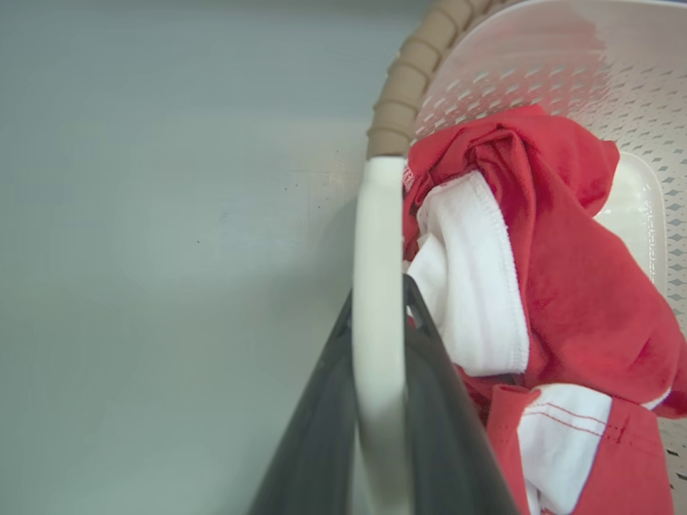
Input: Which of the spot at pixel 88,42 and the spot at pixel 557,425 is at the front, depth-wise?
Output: spot at pixel 557,425
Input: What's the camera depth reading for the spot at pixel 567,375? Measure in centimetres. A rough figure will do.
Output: 13
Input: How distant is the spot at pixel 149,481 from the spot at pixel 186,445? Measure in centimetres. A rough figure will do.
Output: 3
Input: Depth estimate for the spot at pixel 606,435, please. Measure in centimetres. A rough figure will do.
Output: 12
